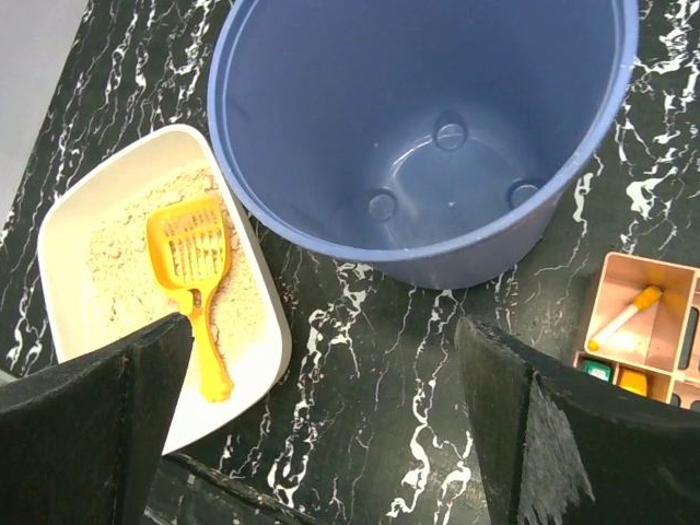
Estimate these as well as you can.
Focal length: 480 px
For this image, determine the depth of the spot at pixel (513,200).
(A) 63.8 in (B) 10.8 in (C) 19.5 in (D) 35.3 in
(C)

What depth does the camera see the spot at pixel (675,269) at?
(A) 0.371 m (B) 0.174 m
(A)

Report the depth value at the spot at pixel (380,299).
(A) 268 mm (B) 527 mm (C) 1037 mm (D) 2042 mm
(B)

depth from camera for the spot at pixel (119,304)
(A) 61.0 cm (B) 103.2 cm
(A)

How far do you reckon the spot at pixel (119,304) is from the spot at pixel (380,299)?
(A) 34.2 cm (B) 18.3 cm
(A)

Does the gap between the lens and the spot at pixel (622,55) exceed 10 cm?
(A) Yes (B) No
(A)

